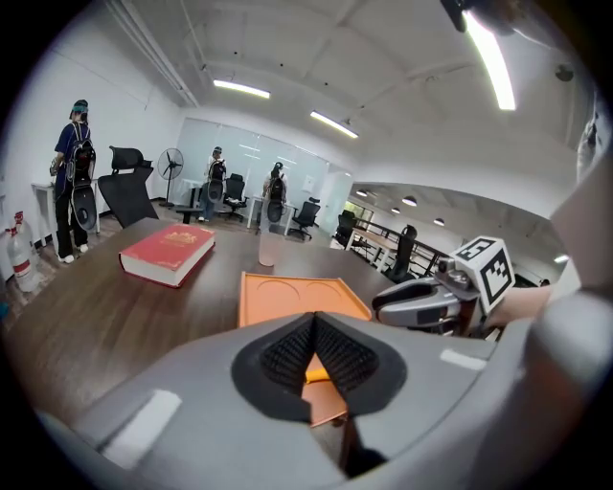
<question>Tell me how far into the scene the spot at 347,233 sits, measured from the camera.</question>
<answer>The depth is 3.08 m.</answer>
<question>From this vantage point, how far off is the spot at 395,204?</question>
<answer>I'd say 4.38 m.</answer>
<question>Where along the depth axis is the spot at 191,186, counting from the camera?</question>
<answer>I'd say 2.55 m.</answer>
